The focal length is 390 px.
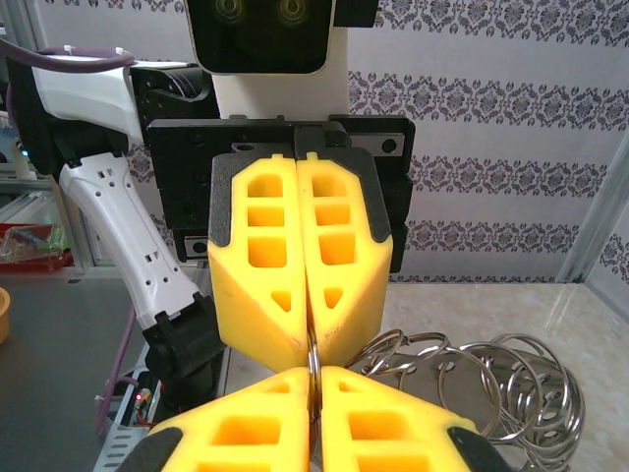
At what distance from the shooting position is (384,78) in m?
0.627

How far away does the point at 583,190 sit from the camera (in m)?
0.765

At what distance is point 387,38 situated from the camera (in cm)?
59.7

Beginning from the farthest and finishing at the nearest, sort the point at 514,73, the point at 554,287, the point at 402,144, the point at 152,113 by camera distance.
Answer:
the point at 554,287
the point at 514,73
the point at 152,113
the point at 402,144

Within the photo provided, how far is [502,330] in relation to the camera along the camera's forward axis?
0.658 metres

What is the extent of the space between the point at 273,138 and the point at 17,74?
0.352m

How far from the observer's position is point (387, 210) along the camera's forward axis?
164mm

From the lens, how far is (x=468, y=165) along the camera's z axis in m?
0.720

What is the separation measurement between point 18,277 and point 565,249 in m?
1.095

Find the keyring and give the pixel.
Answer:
(313, 356)

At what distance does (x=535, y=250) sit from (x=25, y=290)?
0.996 m

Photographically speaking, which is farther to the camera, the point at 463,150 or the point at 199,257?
the point at 463,150

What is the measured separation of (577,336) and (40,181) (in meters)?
1.259

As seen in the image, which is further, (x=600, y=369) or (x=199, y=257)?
(x=600, y=369)

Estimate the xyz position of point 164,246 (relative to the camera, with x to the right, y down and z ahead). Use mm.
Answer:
(-171, 7, 438)

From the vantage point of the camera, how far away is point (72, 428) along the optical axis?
1.502ft

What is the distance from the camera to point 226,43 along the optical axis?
11.7 centimetres

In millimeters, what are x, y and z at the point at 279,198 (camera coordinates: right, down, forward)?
(-10, -12, 112)
